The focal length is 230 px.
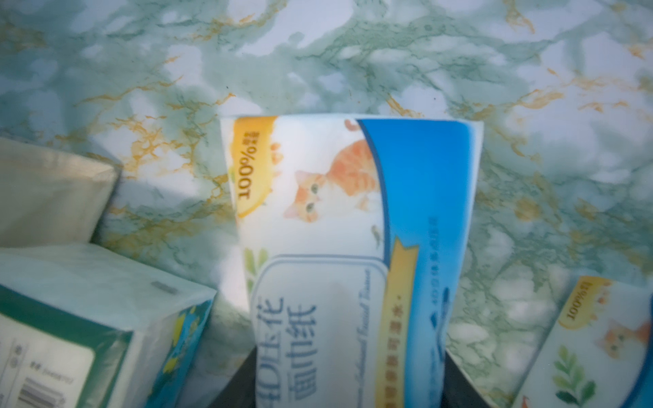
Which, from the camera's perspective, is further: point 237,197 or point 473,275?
point 473,275

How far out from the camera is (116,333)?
89mm

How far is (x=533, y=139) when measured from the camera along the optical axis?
0.481 feet

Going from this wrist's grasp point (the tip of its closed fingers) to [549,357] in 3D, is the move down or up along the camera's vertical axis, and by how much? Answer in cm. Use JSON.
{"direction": "down", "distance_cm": 3.3}

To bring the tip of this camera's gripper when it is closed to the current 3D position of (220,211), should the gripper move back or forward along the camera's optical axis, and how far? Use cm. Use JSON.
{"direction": "forward", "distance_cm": 5.3}

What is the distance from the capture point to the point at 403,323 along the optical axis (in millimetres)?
57

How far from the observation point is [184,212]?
0.489 ft

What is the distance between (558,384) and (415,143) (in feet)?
0.50

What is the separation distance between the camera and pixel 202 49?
0.524ft

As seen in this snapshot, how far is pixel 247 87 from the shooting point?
0.512 feet

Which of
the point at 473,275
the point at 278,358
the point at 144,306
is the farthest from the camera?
the point at 473,275

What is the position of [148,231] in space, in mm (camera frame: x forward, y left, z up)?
(149, 125, -19)

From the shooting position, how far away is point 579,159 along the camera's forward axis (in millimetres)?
144

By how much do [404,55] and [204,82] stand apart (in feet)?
0.45

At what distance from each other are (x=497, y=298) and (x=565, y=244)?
52mm

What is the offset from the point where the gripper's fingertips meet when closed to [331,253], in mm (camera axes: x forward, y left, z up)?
(-36, 2, 38)

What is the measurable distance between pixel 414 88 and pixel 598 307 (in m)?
0.15

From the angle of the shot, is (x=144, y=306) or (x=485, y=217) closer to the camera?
(x=144, y=306)

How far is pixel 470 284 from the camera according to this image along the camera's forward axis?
0.462ft

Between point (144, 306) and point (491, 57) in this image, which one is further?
point (491, 57)

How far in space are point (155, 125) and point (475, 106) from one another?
0.21 m

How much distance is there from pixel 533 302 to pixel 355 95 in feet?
0.54

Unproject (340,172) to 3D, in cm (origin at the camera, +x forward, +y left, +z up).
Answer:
(6.0, 0.0, 0.7)

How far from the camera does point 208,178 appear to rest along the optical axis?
15.1 cm

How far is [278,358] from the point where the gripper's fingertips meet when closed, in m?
0.04

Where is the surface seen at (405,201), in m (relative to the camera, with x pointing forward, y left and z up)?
(0.059, -0.017, 0.000)

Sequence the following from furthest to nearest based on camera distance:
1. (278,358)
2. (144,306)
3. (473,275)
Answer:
1. (473,275)
2. (144,306)
3. (278,358)
